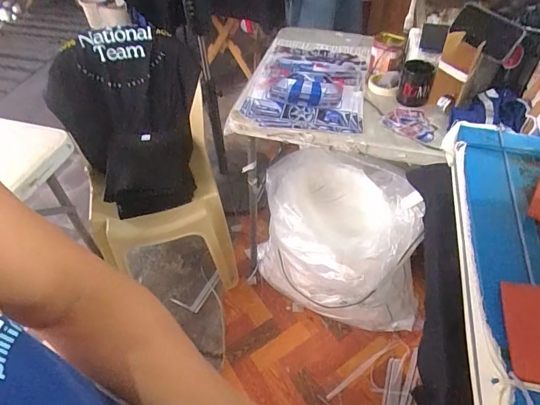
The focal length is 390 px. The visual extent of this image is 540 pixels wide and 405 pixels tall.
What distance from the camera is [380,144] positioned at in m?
0.98

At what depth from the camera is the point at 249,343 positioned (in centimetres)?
144.4

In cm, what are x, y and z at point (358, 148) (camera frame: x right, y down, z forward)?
(22.6, -13.8, 98.3)

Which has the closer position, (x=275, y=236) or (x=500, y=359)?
(x=500, y=359)

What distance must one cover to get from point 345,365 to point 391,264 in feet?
1.57

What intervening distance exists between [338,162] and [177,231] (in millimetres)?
588

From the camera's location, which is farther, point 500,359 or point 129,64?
point 129,64

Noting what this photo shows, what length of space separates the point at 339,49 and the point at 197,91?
0.52 m

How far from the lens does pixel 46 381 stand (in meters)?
0.24

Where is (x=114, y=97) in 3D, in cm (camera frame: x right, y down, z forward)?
(-53.5, -36.1, 137.8)

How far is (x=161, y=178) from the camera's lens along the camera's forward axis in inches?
51.79

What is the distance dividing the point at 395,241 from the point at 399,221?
9.8cm

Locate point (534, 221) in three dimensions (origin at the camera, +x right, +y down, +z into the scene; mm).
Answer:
(301, 22, 430)

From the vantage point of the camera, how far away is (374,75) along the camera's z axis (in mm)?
1189

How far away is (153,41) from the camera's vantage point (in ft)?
4.38

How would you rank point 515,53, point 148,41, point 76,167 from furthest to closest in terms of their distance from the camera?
point 76,167 → point 148,41 → point 515,53

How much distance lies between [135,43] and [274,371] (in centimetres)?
122.3

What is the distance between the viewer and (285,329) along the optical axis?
148.1cm

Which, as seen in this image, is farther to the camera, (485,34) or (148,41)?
(148,41)

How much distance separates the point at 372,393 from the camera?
1309 mm

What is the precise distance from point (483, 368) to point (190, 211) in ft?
3.43

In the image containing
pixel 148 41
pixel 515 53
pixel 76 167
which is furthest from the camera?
pixel 76 167

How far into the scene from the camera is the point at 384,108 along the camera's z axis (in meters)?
1.11
